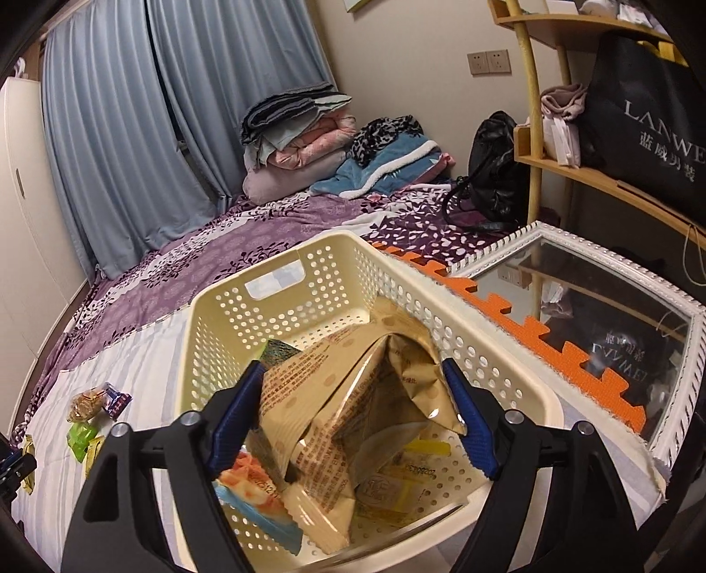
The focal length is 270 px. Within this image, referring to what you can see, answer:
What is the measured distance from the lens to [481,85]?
652 mm

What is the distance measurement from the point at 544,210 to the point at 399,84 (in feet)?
2.84

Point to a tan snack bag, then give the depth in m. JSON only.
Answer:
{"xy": [349, 423], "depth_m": 0.080}

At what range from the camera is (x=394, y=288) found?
22.3 cm

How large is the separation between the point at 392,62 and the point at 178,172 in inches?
48.34

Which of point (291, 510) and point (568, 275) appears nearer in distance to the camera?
point (291, 510)

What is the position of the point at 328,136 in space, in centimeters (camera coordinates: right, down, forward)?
(-11.5, -74.3, 116.0)

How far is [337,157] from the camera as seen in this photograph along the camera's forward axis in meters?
1.22

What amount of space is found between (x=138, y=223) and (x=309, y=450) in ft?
5.58

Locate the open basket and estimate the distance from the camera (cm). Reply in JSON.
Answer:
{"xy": [309, 251], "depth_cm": 30.1}

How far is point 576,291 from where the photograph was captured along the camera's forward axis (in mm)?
287

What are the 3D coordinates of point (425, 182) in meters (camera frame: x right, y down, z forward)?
(0.298, -0.442, 1.023)

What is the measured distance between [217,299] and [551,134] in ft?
2.05

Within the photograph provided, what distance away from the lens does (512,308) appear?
0.976 feet

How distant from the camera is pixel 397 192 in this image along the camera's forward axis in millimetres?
982

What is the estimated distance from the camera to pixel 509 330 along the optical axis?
25.7cm

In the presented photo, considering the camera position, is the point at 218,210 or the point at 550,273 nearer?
the point at 550,273

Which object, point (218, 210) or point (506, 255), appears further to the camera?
point (218, 210)

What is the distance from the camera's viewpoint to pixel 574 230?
61.3cm
